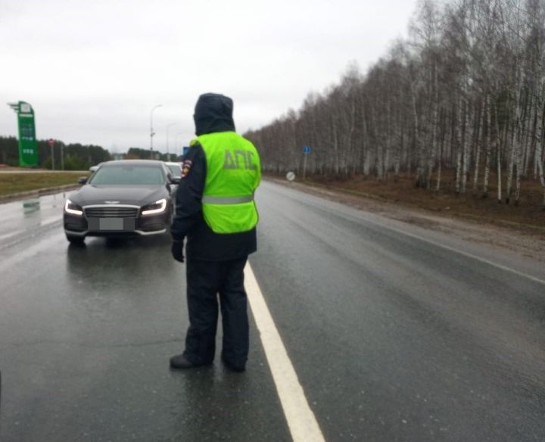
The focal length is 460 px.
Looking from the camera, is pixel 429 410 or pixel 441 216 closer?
pixel 429 410

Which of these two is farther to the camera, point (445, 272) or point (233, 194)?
point (445, 272)

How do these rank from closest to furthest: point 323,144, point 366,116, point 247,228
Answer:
point 247,228 → point 366,116 → point 323,144

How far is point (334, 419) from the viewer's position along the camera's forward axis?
9.19 feet

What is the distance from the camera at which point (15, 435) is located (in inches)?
102

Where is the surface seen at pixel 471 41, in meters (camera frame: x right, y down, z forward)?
(9.66, -8.74, 22.12)

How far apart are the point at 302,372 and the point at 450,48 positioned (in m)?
23.4

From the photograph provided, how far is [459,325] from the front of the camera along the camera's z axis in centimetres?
462

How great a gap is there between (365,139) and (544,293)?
4134 centimetres

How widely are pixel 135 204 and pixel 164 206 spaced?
622mm

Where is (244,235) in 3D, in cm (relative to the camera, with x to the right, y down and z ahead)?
(-22, 11, 352)

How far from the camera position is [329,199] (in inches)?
909

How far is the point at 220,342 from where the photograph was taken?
399 centimetres

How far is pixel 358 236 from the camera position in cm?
1040

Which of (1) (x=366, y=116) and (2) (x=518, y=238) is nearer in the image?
(2) (x=518, y=238)

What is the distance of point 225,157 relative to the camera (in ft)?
11.0

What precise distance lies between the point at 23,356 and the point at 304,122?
64276mm

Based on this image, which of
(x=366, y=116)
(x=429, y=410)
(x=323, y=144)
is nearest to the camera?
(x=429, y=410)

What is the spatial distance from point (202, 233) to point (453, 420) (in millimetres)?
2101

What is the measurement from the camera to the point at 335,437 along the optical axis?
2.62 meters

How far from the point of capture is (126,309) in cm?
479

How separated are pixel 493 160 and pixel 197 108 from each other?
162ft

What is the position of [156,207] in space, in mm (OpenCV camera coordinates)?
(-2146, -245, 8406)
